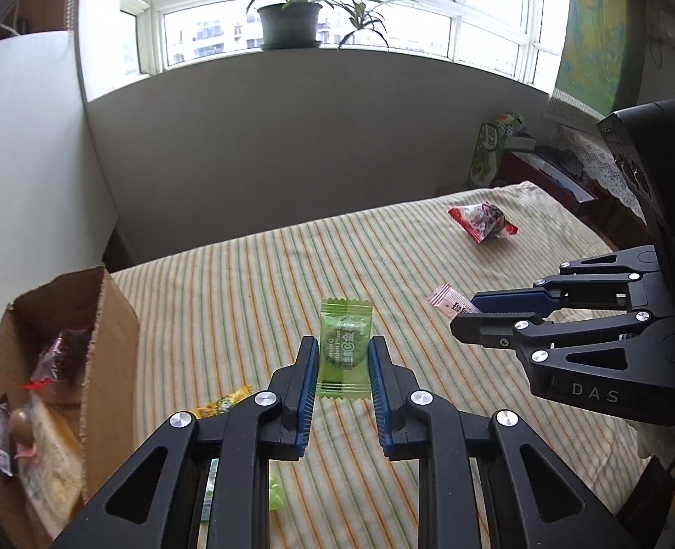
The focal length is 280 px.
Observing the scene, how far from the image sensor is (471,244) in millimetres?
284

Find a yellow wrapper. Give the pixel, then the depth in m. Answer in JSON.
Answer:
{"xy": [222, 403], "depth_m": 0.160}

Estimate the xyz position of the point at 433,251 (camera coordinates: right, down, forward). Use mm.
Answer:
(97, -23, 274)

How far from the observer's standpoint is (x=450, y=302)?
15.6 cm

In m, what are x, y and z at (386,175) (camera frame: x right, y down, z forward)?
(0.141, -0.287, 0.778)

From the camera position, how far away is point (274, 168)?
25.56 inches

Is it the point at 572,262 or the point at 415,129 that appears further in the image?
the point at 415,129

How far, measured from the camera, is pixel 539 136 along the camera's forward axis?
84.4 cm

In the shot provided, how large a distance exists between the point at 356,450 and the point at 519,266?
247 mm

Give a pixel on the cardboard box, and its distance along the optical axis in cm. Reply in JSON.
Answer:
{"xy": [115, 334], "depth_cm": 15.2}

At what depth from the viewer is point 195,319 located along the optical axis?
210mm

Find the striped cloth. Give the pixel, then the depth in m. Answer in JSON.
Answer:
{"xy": [257, 279], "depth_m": 0.243}

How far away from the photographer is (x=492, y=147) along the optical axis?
0.75 meters

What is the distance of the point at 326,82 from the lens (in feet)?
1.78

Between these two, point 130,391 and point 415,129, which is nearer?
point 130,391

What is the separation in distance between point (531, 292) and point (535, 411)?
0.330 ft

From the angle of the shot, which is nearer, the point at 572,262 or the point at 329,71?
the point at 572,262

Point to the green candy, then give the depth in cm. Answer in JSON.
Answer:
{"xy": [344, 353], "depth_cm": 11.9}

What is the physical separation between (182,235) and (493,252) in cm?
71.4

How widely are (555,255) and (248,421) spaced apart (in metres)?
0.37

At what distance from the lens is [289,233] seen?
286 mm
